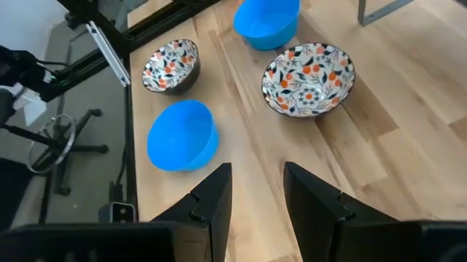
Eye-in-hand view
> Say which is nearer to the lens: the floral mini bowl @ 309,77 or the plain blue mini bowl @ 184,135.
the floral mini bowl
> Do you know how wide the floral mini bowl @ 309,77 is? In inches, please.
approx. 4.7 inches
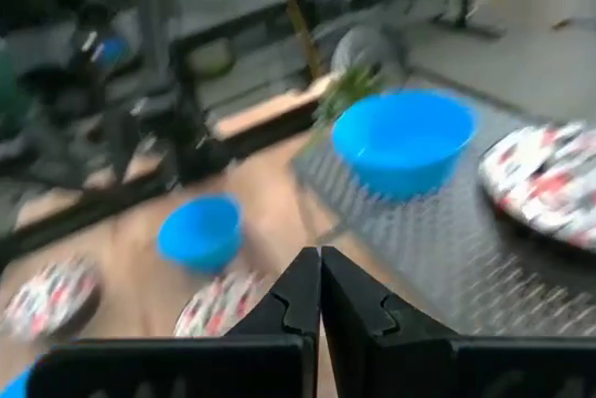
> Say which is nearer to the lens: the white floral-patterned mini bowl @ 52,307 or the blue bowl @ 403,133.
the blue bowl
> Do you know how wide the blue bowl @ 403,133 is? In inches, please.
approx. 4.5 inches
